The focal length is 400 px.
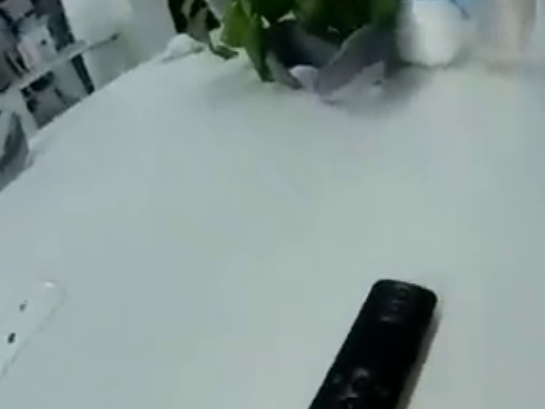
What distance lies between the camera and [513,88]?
405 millimetres

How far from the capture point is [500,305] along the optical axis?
19.6 cm

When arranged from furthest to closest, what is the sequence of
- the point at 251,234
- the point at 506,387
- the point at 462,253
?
the point at 251,234, the point at 462,253, the point at 506,387

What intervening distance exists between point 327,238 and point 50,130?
606mm

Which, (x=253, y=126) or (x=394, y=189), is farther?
(x=253, y=126)

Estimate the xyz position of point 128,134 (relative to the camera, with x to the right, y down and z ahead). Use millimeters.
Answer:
(-190, -96, 499)

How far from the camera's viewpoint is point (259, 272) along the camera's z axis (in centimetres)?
25.8

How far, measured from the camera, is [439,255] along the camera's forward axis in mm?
234

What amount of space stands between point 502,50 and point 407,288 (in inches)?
17.31

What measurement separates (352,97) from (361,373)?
1.067 feet

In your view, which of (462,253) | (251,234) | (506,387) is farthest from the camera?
(251,234)

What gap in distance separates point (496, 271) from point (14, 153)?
633mm

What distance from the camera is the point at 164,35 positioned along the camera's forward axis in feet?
5.68

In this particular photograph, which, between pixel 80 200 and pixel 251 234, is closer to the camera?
pixel 251 234

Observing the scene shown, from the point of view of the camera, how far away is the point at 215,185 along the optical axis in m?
0.35

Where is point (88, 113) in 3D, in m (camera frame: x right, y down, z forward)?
(-0.322, -0.167, 0.637)

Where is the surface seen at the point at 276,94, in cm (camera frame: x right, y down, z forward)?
(0.3, -13.4, 47.3)

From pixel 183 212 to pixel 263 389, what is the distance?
17.7cm

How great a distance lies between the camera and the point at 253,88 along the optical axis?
0.51 metres

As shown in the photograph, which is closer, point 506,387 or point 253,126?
point 506,387

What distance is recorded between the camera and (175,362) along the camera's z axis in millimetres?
219

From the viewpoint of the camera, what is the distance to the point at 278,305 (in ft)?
0.77

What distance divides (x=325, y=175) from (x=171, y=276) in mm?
144
